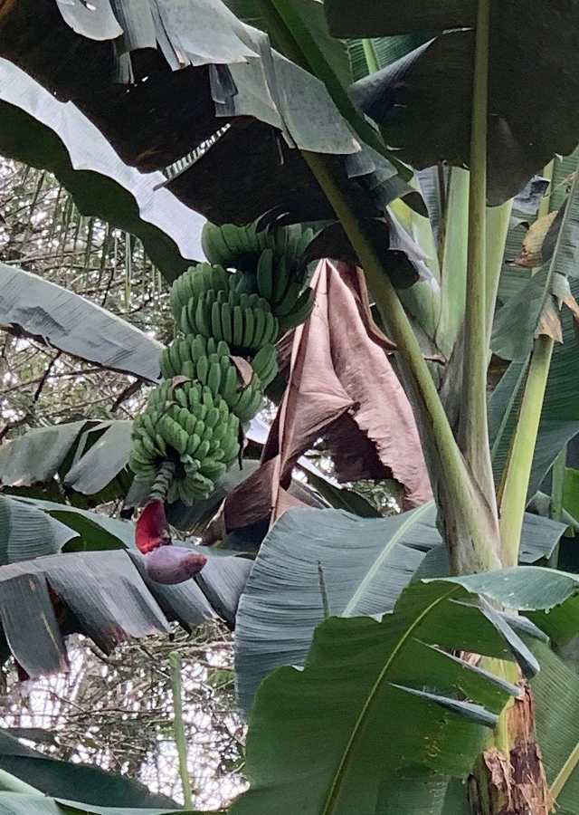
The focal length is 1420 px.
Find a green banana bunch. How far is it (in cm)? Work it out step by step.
Pixel: (211, 352)
Edges: (167, 499), (270, 233)
Size in the image = sqrt((270 - 167)^2 + (499 - 233)^2) = 285 px
True size: about 61.0 cm
Distance from the camera = focal length * true size / size in the image = 1420 * 61.0 / 285 = 303.9 cm
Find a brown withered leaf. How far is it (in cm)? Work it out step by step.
Pixel: (336, 406)
Edges: (275, 518), (362, 277)
Size in the image = sqrt((362 - 275)^2 + (518 - 277)^2) = 256 px
True size: about 66.2 cm
Distance from the camera = focal length * true size / size in the image = 1420 * 66.2 / 256 = 367.2 cm
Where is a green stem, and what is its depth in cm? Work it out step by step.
Pixel: (418, 383)
Edges: (320, 155), (490, 568)
Size in the image = sqrt((490 - 320)^2 + (568 - 155)^2) = 447 px
True size: about 92.2 cm
Distance from the camera = focal length * true size / size in the image = 1420 * 92.2 / 447 = 292.9 cm
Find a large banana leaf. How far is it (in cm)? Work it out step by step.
Pixel: (338, 578)
Edges: (238, 621), (561, 523)
Size in the image = sqrt((561 - 238)^2 + (621 - 523)^2) = 338 px
True size: about 73.6 cm
Distance from the camera = focal length * true size / size in the image = 1420 * 73.6 / 338 = 309.2 cm
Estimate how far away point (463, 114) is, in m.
3.000
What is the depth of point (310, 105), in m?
2.830
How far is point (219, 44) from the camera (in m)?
2.638
